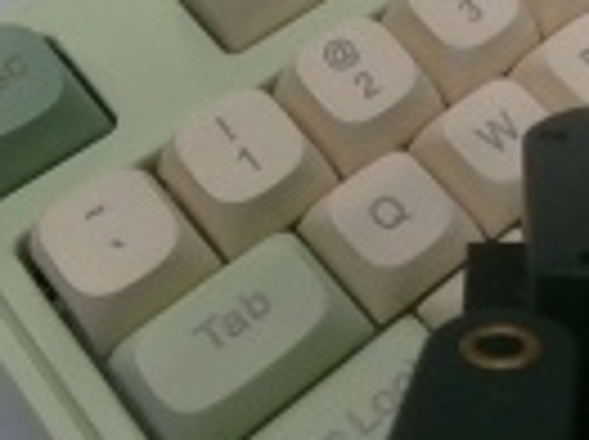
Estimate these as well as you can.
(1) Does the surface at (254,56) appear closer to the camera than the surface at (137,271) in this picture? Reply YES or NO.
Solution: NO
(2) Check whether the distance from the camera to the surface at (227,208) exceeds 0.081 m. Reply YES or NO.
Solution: YES
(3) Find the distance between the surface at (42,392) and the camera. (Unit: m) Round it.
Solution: 0.13 m
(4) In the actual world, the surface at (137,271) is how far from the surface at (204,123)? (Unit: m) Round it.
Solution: 0.02 m
